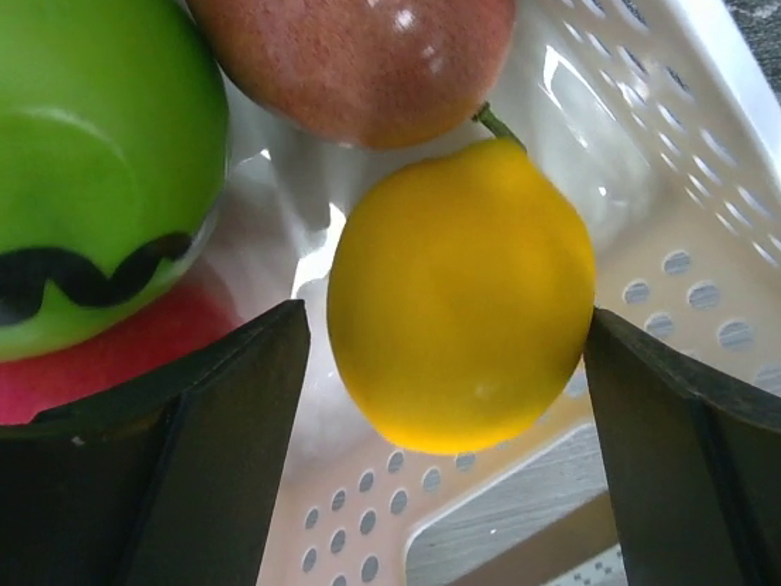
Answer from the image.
- Quick check: width of the smooth yellow lemon-shaped fruit seen at column 459, row 297? Answer in centimeters. Tell me briefly.
- About 6.3 centimetres.
- What's the straight distance from the speckled reddish-brown round fruit seen at column 346, row 14 over to the red fruit seen at column 85, row 367? Answer in centimeters. Tell me briefly.
- About 8.8 centimetres apart.
- Which object lies further away from the lens, the glossy bright green fruit seen at column 99, row 120 or the smooth yellow lemon-shaped fruit seen at column 459, row 297? Tell me briefly.
- The smooth yellow lemon-shaped fruit is deeper.
- The speckled reddish-brown round fruit seen at column 346, row 14 — depth? Answer in centimeters. Tell me briefly.
- Roughly 8.6 centimetres from the viewpoint.
- Could you estimate how far the red fruit seen at column 85, row 367 is from the camera? Answer in centimeters. Tell me briefly.
- About 11.2 centimetres from the camera.
